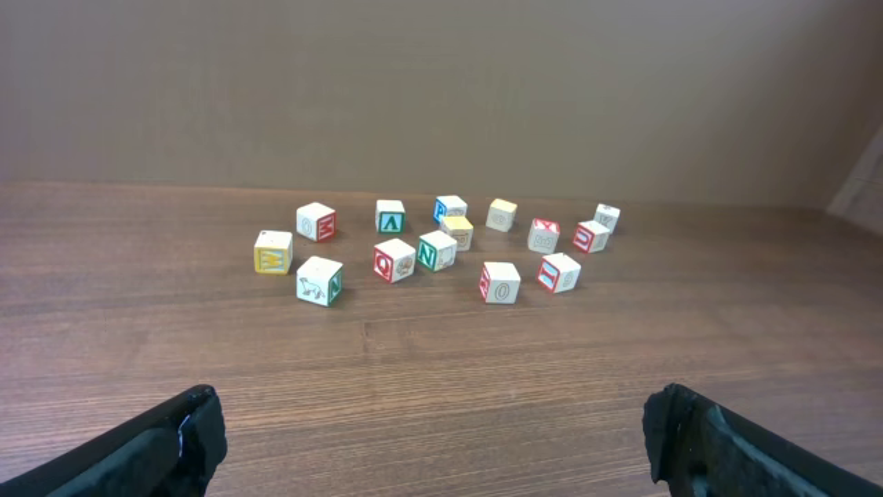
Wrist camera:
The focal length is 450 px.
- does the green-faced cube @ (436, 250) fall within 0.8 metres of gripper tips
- yes
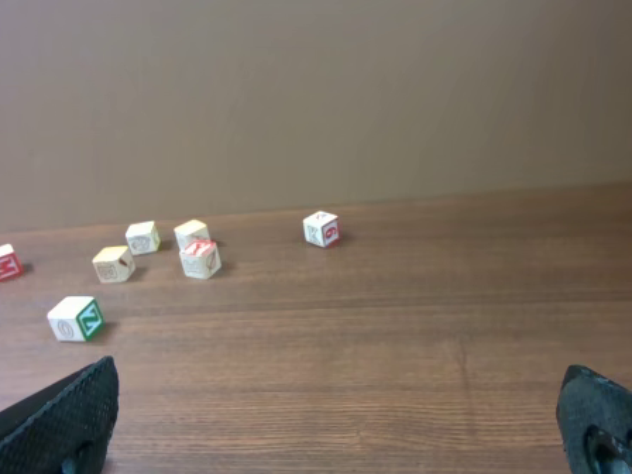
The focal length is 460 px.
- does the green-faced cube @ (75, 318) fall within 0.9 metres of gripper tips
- yes
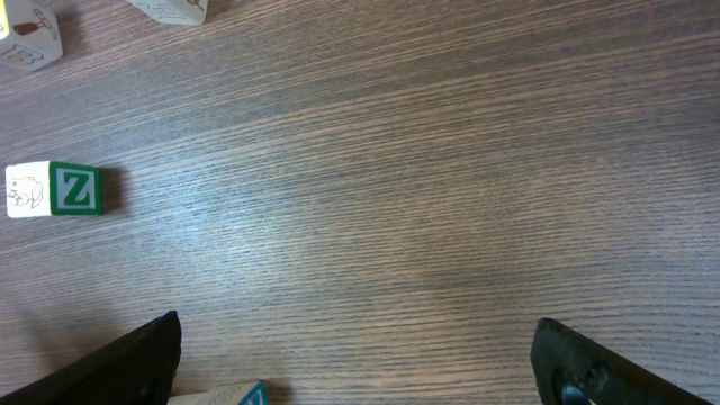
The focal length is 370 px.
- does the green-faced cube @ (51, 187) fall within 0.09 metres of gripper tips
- no
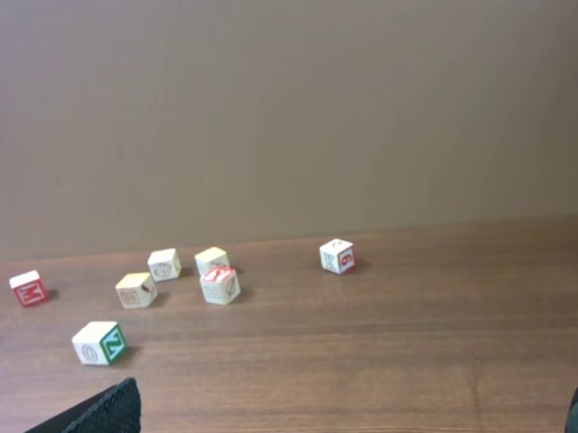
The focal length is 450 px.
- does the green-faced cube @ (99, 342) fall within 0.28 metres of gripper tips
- no
